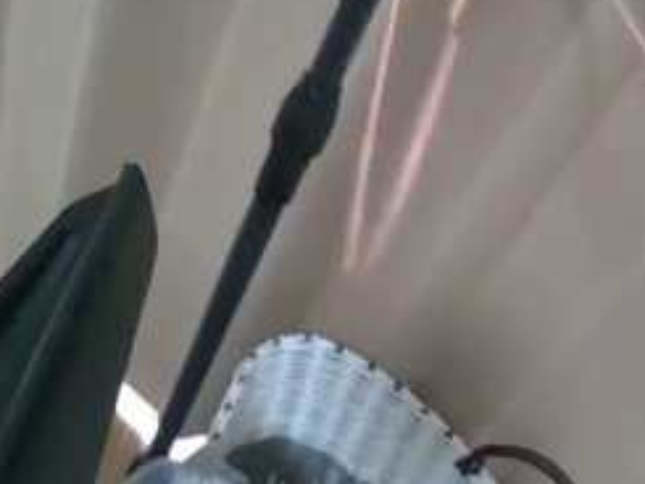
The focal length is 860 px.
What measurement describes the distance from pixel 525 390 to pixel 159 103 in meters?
0.52

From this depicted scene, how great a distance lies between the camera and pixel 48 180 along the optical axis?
889 mm

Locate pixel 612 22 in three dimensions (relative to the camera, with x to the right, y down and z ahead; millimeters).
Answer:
(221, -167, 636)

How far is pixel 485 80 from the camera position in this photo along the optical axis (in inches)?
27.44

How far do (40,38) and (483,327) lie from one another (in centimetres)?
51.8

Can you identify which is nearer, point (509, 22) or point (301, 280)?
point (509, 22)

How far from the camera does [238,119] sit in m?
0.79

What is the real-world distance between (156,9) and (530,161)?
0.34m

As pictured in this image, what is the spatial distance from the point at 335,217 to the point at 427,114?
0.16m

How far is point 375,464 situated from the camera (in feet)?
2.91

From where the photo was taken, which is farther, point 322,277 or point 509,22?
point 322,277

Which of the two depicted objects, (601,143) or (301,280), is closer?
(601,143)

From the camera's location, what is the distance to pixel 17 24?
2.498 feet

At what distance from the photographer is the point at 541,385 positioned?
0.97m

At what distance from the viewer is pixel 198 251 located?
938 millimetres

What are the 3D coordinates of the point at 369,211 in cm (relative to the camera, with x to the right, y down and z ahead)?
(4.8, -2.9, 83.7)

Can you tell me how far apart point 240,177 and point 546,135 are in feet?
0.99

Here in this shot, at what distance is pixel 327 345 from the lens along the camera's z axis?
855 millimetres

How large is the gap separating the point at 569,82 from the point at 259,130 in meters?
0.29

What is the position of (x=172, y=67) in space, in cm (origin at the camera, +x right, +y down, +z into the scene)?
(-12.9, -15.3, 76.5)

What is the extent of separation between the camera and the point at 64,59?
77.4 centimetres
